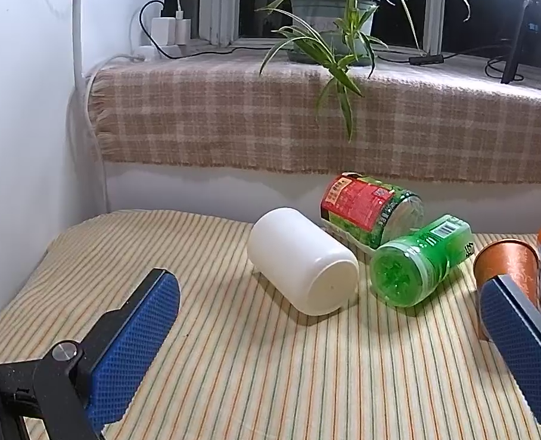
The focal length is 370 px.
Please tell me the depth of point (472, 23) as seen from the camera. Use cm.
96.2 centimetres
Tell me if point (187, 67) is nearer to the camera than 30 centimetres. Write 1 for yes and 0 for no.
0
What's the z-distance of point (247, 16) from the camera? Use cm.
110.5 centimetres
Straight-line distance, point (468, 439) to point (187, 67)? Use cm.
50.8 centimetres
